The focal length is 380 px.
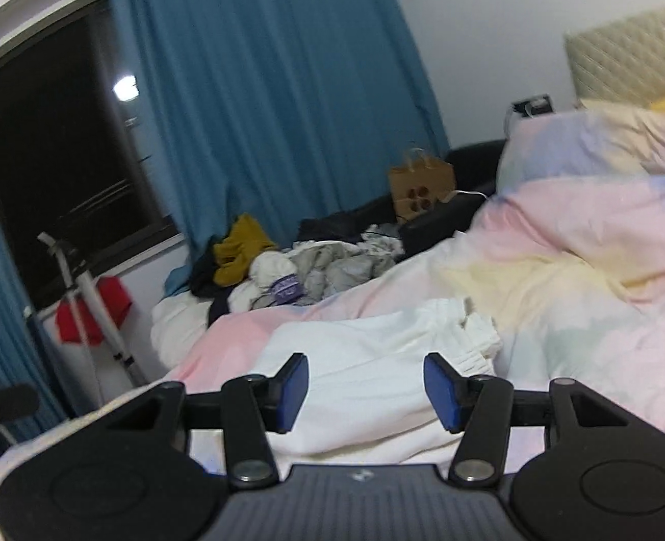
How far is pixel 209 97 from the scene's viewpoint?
155.7 centimetres

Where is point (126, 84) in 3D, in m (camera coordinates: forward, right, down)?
(1.615, -1.099, -0.970)

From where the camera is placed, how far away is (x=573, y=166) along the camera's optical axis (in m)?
0.698

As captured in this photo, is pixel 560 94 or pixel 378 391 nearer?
pixel 378 391

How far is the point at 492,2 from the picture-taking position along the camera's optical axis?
46.10 inches

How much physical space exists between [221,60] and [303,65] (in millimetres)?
394

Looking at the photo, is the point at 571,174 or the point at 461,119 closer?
the point at 571,174

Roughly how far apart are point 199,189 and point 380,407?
4.781 ft

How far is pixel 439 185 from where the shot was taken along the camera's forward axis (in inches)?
62.36

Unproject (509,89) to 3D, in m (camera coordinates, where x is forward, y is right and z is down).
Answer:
(1.368, 0.736, -0.785)

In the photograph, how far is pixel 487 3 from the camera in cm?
120.5

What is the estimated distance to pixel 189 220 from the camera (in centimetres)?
156.4

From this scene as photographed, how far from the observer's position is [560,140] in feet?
2.448

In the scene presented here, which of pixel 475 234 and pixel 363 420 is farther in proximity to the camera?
pixel 475 234

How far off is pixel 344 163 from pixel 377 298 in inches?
48.18

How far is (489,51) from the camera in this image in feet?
4.440

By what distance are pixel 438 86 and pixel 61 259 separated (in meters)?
1.989

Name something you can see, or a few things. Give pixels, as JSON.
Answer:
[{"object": "ribbed hem", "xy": [465, 332]}]
